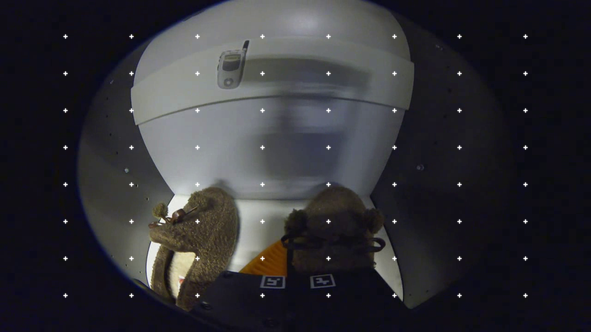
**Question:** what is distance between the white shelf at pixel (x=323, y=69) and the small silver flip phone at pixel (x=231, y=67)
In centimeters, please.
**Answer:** 8.9cm

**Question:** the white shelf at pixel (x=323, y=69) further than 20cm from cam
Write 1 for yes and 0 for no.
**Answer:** 0

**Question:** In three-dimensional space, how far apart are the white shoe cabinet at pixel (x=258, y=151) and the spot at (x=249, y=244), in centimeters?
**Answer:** 13.4cm

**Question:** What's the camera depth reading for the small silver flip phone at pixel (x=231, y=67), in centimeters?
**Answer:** 10.0cm

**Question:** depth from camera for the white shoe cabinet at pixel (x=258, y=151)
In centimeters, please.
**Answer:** 17.2cm

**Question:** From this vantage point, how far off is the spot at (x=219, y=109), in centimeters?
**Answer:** 13.2cm

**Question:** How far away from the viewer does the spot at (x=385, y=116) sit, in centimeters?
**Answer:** 14.0cm

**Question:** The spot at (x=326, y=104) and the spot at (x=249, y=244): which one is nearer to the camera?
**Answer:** The spot at (x=326, y=104)

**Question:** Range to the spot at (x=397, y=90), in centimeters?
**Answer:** 11.5cm

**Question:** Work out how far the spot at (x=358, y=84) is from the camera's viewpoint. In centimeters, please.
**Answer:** 11.8cm

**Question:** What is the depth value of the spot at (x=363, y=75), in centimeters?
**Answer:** 11.0cm

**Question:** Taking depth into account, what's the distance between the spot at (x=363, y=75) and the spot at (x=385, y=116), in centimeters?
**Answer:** 5.9cm

